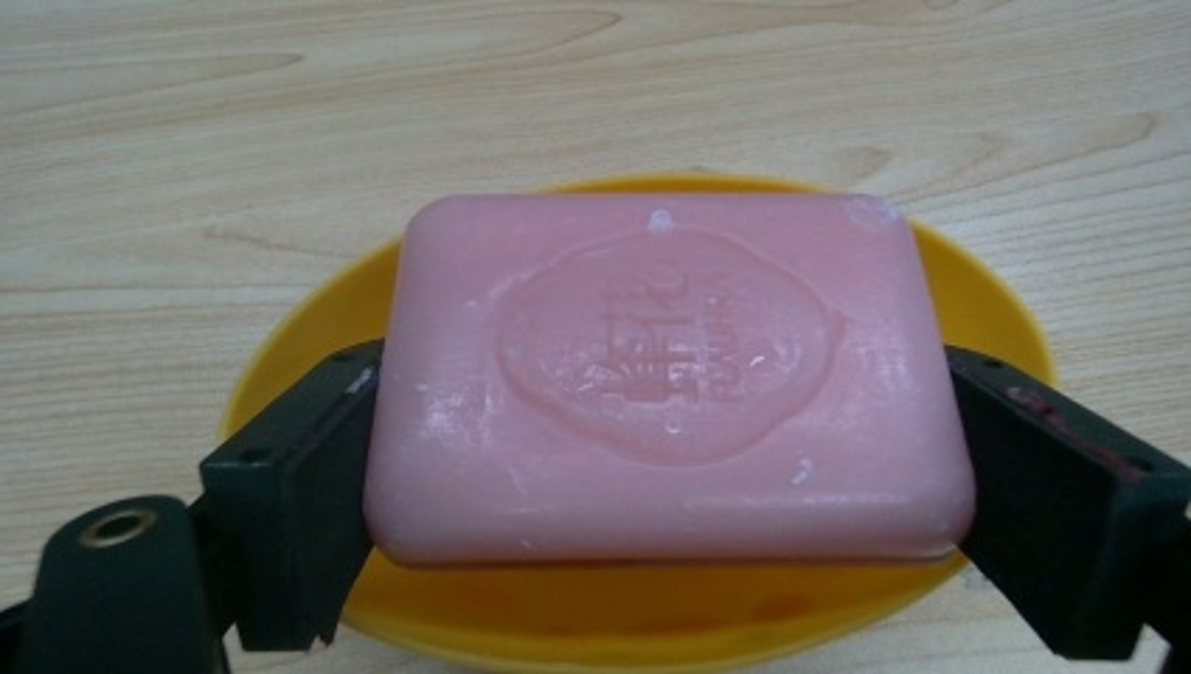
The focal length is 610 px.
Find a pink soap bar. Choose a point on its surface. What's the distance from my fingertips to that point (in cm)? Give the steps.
Where the fingertips would meet: at (647, 377), depth ~ 11.4 cm
Pink soap bar: at (667, 397), depth ~ 7.5 cm
Forward = object depth - fingertip depth = 7.5 - 11.4 = -3.9 cm
Right of the fingertips ~ -0.1 cm
Down from the fingertips ~ 0.0 cm
Straight-line distance = sqrt(forward**2 + right**2 + down**2) = sqrt((-3.9)**2 + (-0.1)**2 + 0.0**2) = 3.9 cm
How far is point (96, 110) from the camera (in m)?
0.178
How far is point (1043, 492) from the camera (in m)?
0.069
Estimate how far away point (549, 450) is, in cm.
7.3
